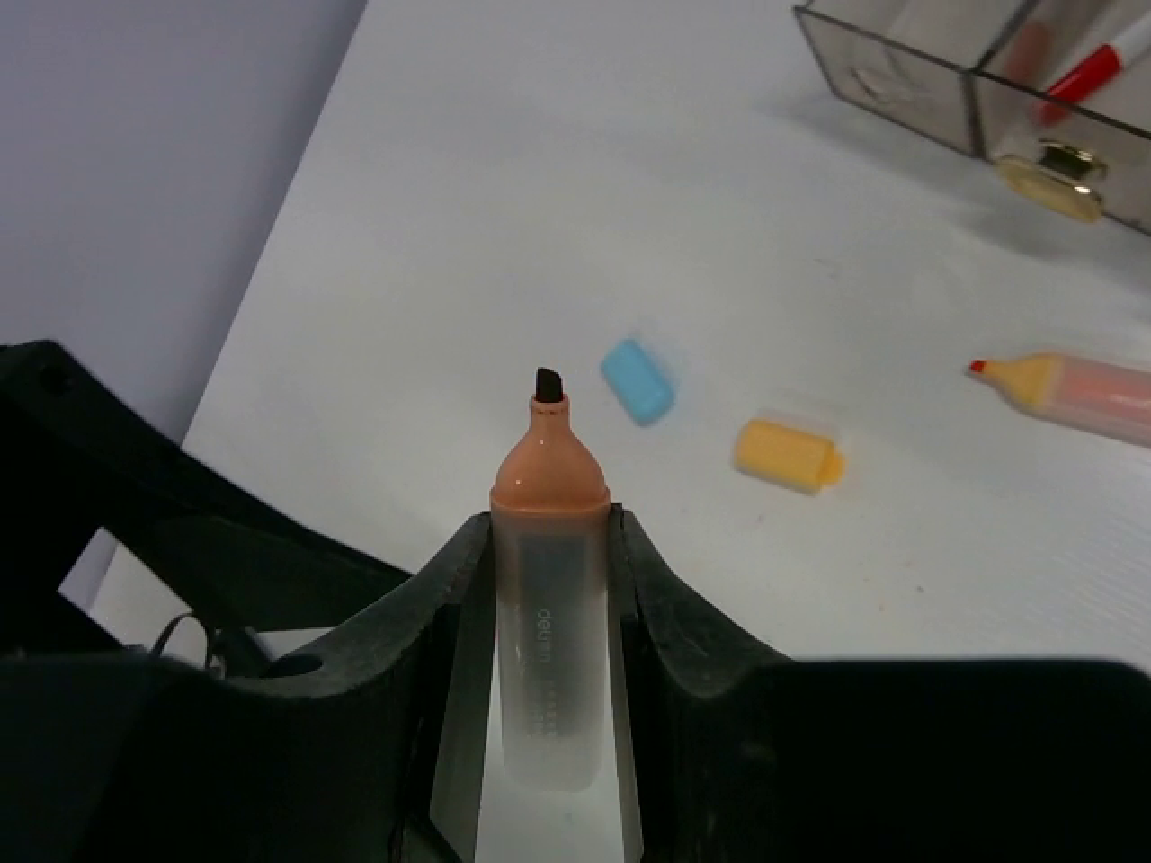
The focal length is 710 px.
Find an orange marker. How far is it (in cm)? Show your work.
Pixel: (1072, 391)
Edges: (1056, 421), (1071, 359)
Apparent size = √((1071 - 1056)² + (421 - 359)²) = 64 px
Real size ≈ 2.4 cm
Depth = focal length · real size / apparent size = 710 · 2.4 / 64 = 26.6 cm
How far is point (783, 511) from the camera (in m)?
0.324
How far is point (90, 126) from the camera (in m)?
0.488
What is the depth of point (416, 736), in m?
0.070
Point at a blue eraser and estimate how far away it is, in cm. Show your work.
Pixel: (633, 376)
Edges: (611, 350), (662, 415)
Apparent size = √((662 - 611)² + (415 - 350)²) = 83 px
Real size ≈ 4.3 cm
Depth = focal length · real size / apparent size = 710 · 4.3 / 83 = 36.8 cm
